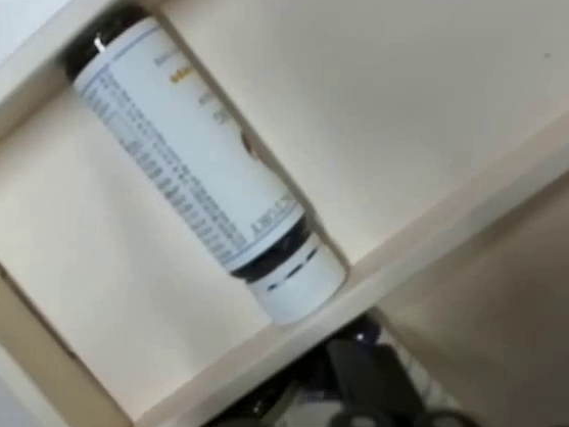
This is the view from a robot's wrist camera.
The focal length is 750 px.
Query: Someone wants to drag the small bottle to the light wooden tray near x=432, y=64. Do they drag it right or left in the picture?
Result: right
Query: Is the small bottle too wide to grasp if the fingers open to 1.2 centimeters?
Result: yep
